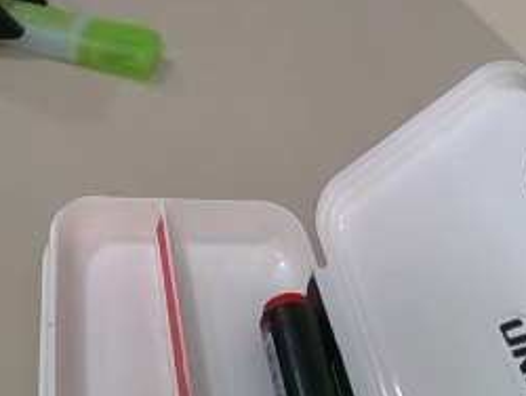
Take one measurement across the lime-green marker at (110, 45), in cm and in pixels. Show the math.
Actual span ≈ 6.5 cm
Opposite edges: (24, 28), (160, 56)
Apparent span = √((160 - 24)² + (56 - 28)²) = 139 px
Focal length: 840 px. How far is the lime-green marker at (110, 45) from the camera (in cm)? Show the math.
Distance = focal length × actual span / apparent span = 840 × 6.5 / 139 = 39.3 cm
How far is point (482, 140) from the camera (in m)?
0.26
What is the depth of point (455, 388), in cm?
22.6
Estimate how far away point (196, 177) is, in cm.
33.5
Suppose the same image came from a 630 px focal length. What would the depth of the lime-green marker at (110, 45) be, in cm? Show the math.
Distance = focal length × actual span / apparent span = 630 × 6.5 / 139 = 29.5 cm
